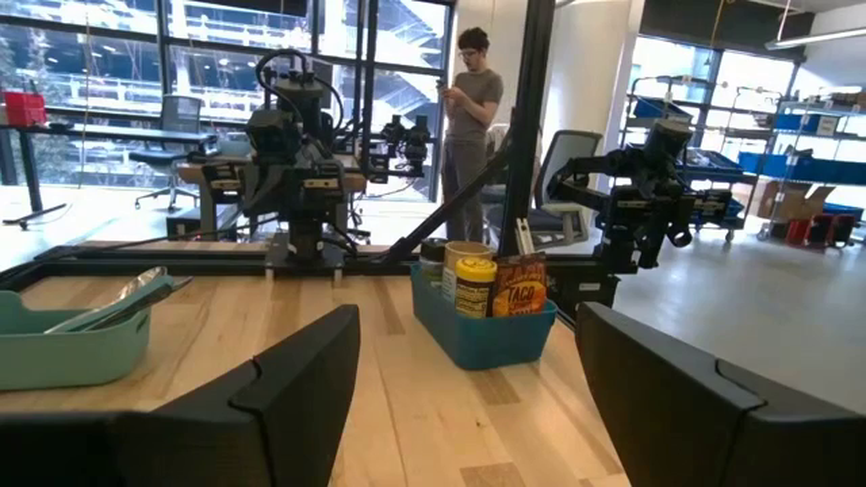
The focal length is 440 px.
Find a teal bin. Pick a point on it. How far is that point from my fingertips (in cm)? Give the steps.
Where the fingertips would meet: pixel (476, 324), depth ≈ 11.0 cm
Teal bin: pixel (485, 342), depth ≈ 47.1 cm
Ahead = object depth - fingertip depth = 47.1 - 11.0 = 36.1 cm
Right of the fingertips ≈ 4.3 cm
Down from the fingertips ≈ 8.3 cm
Total distance = sqrt(ahead^2 + right^2 + down^2) = sqrt(36.1^2 + 4.3^2 + 8.3^2) = 37.3 cm
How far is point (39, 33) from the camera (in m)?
3.72
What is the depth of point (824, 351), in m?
2.44
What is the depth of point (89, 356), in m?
0.38
